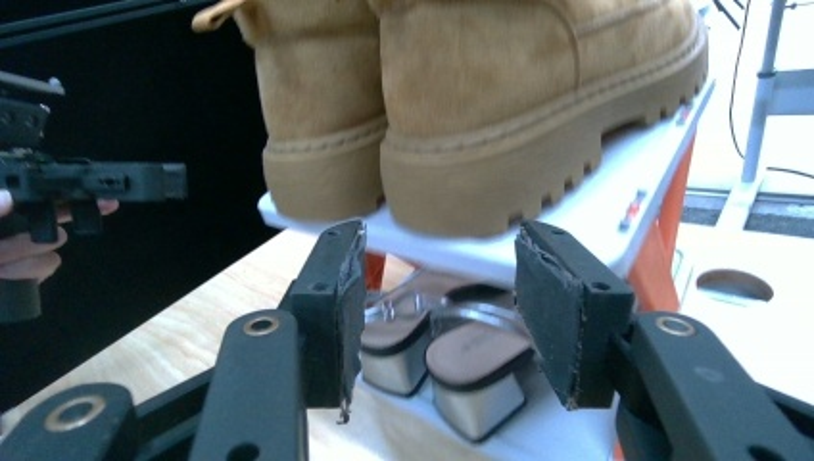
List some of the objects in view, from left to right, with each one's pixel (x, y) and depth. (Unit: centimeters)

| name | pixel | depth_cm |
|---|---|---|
| tan suede boot | [317, 62] | 21.7 |
| brown and silver shoe | [475, 369] | 25.9 |
| tan suede boot | [496, 108] | 17.9 |

